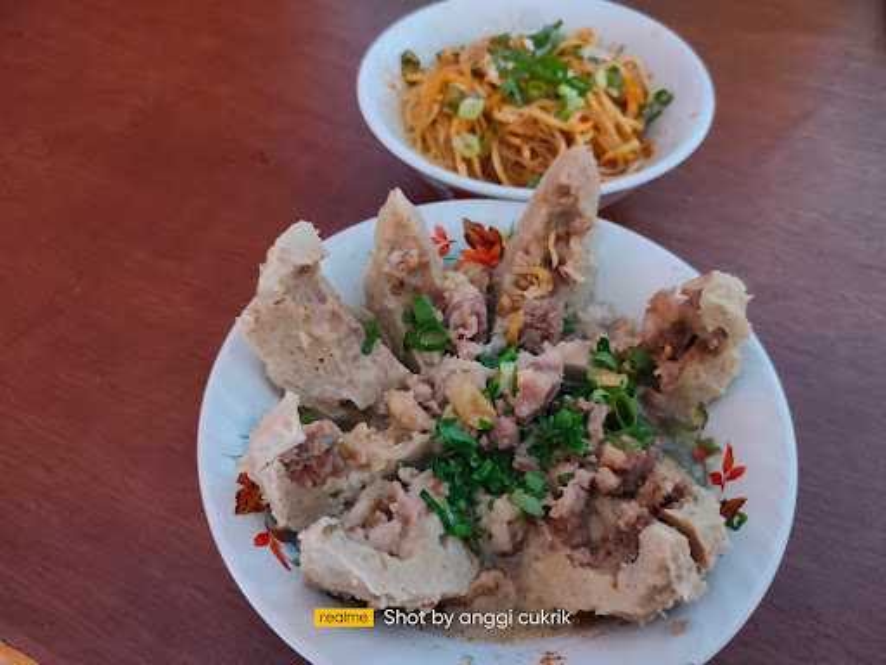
the noodles with sauce at column 530, row 106 range from camera = 491 millimeters
lens-to-spot at column 819, row 201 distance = 491 millimeters
less depth (the food on plate at column 494, row 418 vs the spot at column 75, row 51) = the food on plate at column 494, row 418
